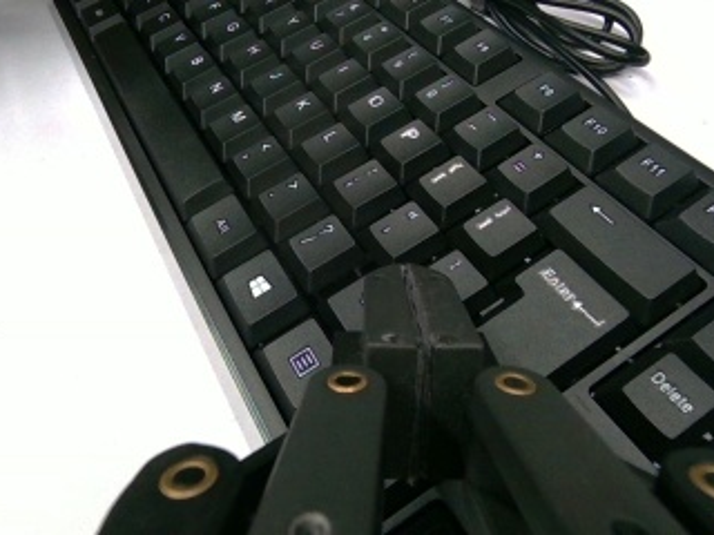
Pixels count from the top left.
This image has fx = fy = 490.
The point at [150, 413] is less than 3.3 inches from camera, true? no
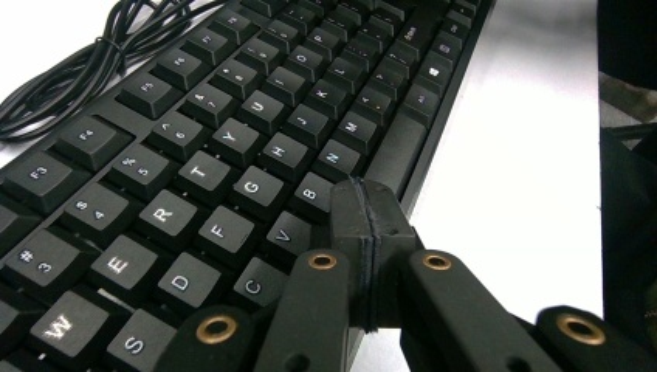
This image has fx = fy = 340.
The point at [273, 73] is less than 8 inches from camera, true? yes
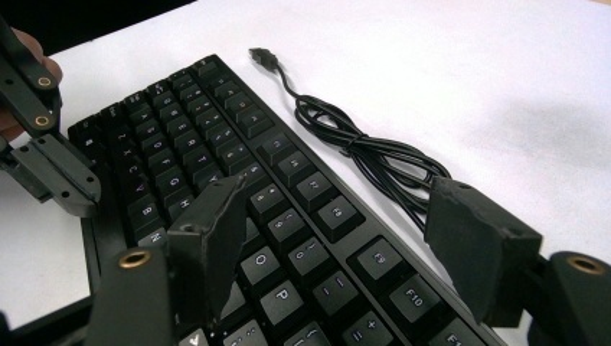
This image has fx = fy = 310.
The point at [536, 80] is less than 18 inches from camera, true? yes
